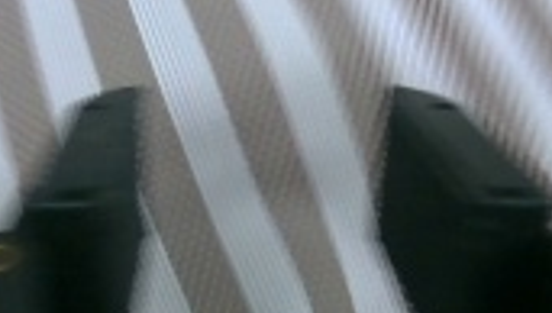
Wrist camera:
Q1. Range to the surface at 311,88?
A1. Around 18.7 centimeters.

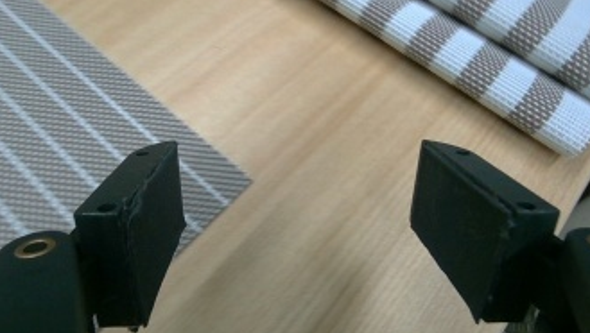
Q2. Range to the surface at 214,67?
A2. Around 16.9 centimeters.

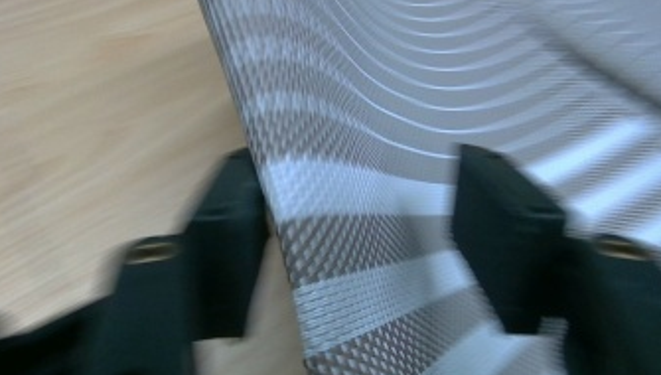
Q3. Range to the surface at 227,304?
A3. Around 8.7 centimeters.

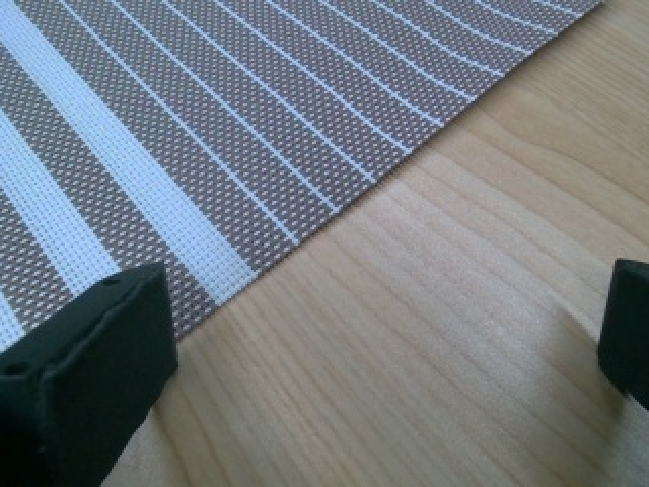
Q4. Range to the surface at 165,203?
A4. Around 13.4 centimeters.

